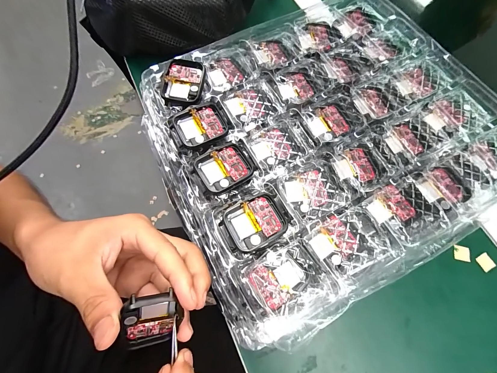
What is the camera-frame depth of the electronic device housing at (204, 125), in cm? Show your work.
Edges: (177, 135), (223, 115)
True size across the view ≈ 4.5 cm
Size in pixels = √((223 − 177)² + (135 − 115)²) = 50 px
Focal length ≈ 240 px
Depth = focal length × true size / size in pixels = 240 × 4.5 / 50 = 21.6 cm
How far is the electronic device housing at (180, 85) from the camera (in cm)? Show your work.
Edges: (183, 59), (183, 106)
True size across the view ≈ 4.4 cm
Size in pixels = 106 − 59 = 47 px
Depth = focal length × true size / size in pixels = 240 × 4.4 / 47 = 22.5 cm
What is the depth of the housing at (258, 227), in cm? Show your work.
Edges: (230, 236), (277, 209)
True size across the view ≈ 4.2 cm
Size in pixels = √((277 − 230)² + (236 − 209)²) = 54 px
Depth = focal length × true size / size in pixels = 240 × 4.2 / 54 = 18.7 cm
